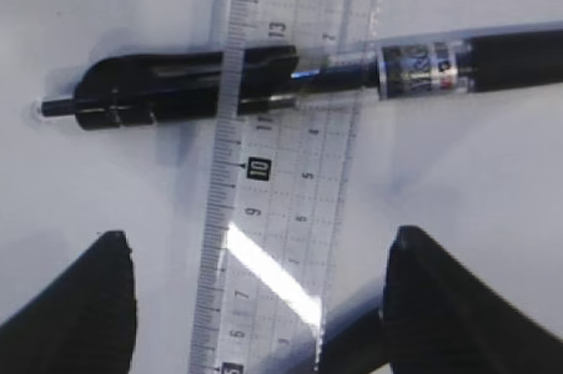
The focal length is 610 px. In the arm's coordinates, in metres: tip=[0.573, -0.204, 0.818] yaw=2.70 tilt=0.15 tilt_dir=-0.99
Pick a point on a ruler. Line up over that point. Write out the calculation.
Ruler: at (279, 167)
Where the gripper would land: (261, 213)
Error right in the picture: about 0.003 m
Error up in the picture: about 0.010 m
Picture right, in the arm's axes = (cos(yaw), sin(yaw)) = (cos(2.70), sin(2.70)) = (-0.904, 0.427)
Picture up, in the arm's axes = (-sin(yaw), cos(yaw)) = (-0.427, -0.904)
Move = error right * picture right + error up * picture up = 0.003 * (-0.904, 0.427) + 0.010 * (-0.427, -0.904) = (-0.007, -0.008) m
New position = tip + move = (0.573, -0.204) + (-0.007, -0.008) = (0.566, -0.212) m
Distance to move = sqrt((-0.007)^2 + (-0.008)^2) = 0.011 m
Lined up before the move (within 0.02 m)? 0.011 < 0.02, so yes
